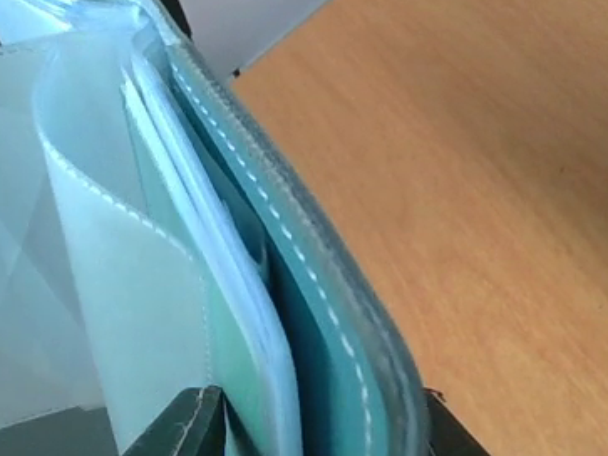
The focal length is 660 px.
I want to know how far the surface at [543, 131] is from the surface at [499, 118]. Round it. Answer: Approx. 0.04 m
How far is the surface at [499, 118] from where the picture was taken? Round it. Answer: Approx. 0.49 m
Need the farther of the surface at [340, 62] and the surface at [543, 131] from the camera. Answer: The surface at [340, 62]
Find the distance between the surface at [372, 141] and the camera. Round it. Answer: Approx. 0.55 m
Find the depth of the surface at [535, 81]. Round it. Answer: Approx. 0.49 m
